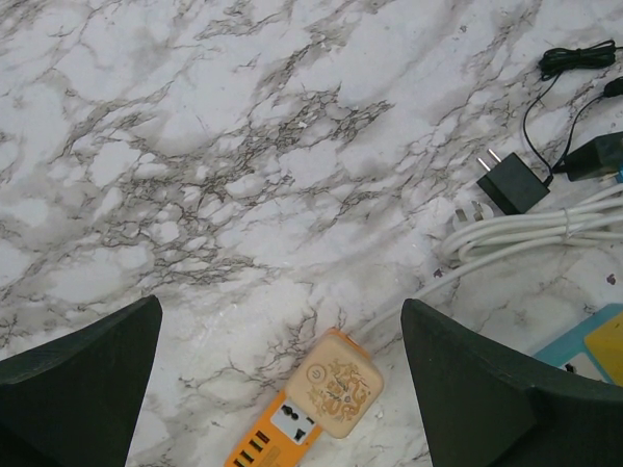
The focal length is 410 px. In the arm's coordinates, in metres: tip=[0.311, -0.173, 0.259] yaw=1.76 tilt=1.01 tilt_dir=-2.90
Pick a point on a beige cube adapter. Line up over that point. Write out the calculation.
Beige cube adapter: pixel (334, 383)
Where the gripper would land: (315, 309)
Error right in the image ≈ 0.017 m
Error up in the image ≈ -0.053 m
Image right, in the arm's axes = (cos(yaw), sin(yaw)) = (cos(1.76), sin(1.76)) = (-0.188, 0.982)
Image up, in the arm's axes = (-sin(yaw), cos(yaw)) = (-0.982, -0.188)
Move = error right × image right + error up × image up = 0.017 × (-0.188, 0.982) + (-0.053) × (-0.982, -0.188) = (0.049, 0.027) m
New position = tip + move = (0.311, -0.173) + (0.049, 0.027) = (0.360, -0.146) m
Distance to move = √(0.049² + 0.027²) = 0.056 m
Lined up already (within 0.02 m)? 0.056 ≥ 0.02, so no
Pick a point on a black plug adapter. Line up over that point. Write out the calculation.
Black plug adapter: pixel (512, 184)
Where the gripper would land: (315, 309)
Error right in the image ≈ 0.176 m
Error up in the image ≈ 0.108 m
Image right, in the arm's axes = (cos(yaw), sin(yaw)) = (cos(1.76), sin(1.76)) = (-0.188, 0.982)
Image up, in the arm's axes = (-sin(yaw), cos(yaw)) = (-0.982, -0.188)
Move = error right × image right + error up × image up = 0.176 × (-0.188, 0.982) + 0.108 × (-0.982, -0.188) = (-0.139, 0.153) m
New position = tip + move = (0.311, -0.173) + (-0.139, 0.153) = (0.172, -0.020) m
Distance to move = √((-0.139)² + 0.153²) = 0.207 m
Lined up already (within 0.02 m)? 0.207 ≥ 0.02, so no
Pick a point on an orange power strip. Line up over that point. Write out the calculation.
Orange power strip: pixel (262, 460)
Where the gripper would land: (315, 309)
Error right in the image ≈ -0.045 m
Error up in the image ≈ -0.130 m
Image right, in the arm's axes = (cos(yaw), sin(yaw)) = (cos(1.76), sin(1.76)) = (-0.188, 0.982)
Image up, in the arm's axes = (-sin(yaw), cos(yaw)) = (-0.982, -0.188)
Move = error right × image right + error up × image up = -0.045 × (-0.188, 0.982) + (-0.130) × (-0.982, -0.188) = (0.136, -0.020) m
New position = tip + move = (0.311, -0.173) + (0.136, -0.020) = (0.447, -0.193) m
Distance to move = √(0.136² + (-0.020)²) = 0.137 m
Lined up already (within 0.02 m)? 0.137 ≥ 0.02, so no
